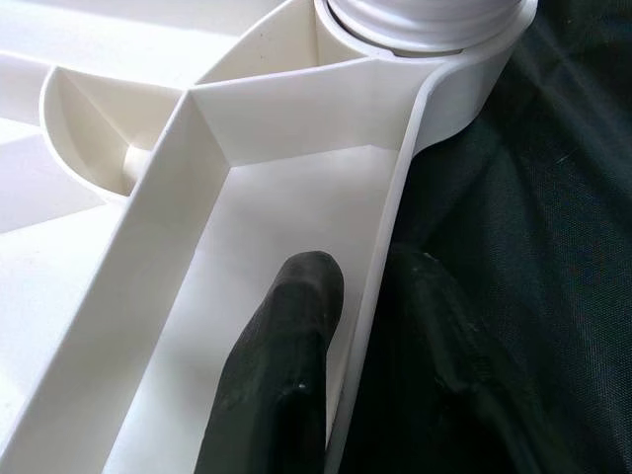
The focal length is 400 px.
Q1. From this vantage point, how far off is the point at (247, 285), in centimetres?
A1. 12.5 cm

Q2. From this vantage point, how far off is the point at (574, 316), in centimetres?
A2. 10.9 cm

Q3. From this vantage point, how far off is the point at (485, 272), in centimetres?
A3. 11.6 cm

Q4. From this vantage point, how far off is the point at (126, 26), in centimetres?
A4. 17.9 cm

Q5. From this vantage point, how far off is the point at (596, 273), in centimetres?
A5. 11.5 cm

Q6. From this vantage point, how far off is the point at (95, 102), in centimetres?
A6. 13.7 cm

